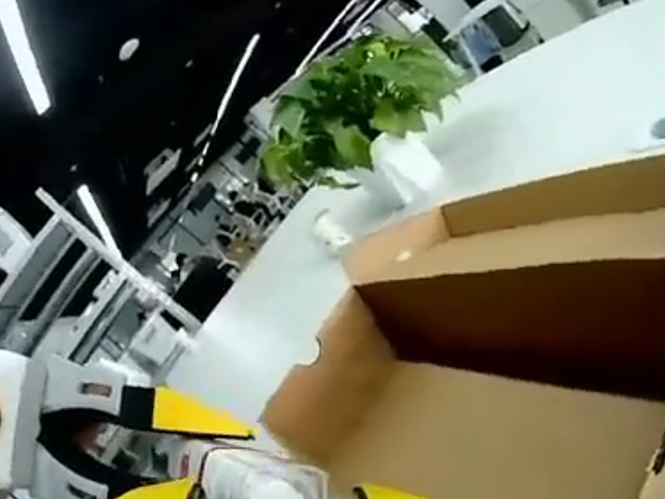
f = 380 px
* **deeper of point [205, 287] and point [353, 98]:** Point [205, 287]
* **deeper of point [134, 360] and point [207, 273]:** Point [207, 273]
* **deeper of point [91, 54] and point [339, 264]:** Point [91, 54]
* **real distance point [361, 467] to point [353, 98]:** 51 cm
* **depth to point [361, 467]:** 28 cm
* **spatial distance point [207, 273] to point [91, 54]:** 212 cm
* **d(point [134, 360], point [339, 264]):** 190 cm
